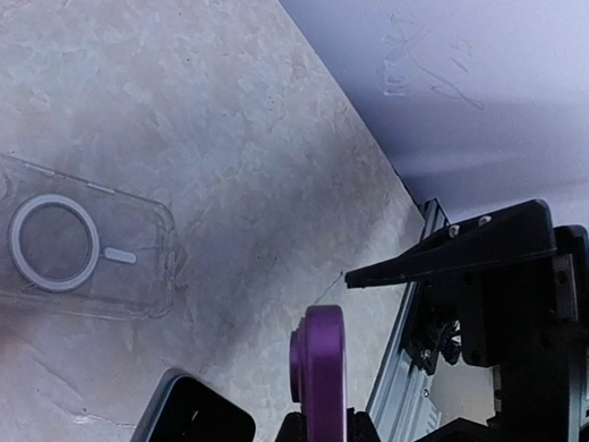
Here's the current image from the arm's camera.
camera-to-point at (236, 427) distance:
9.2 inches
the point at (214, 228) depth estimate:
11.5 inches
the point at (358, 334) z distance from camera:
14.6 inches
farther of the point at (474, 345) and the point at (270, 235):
The point at (270, 235)
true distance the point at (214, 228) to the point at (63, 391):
6.2 inches
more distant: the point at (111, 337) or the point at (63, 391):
The point at (111, 337)
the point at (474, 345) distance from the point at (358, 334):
8.3 inches
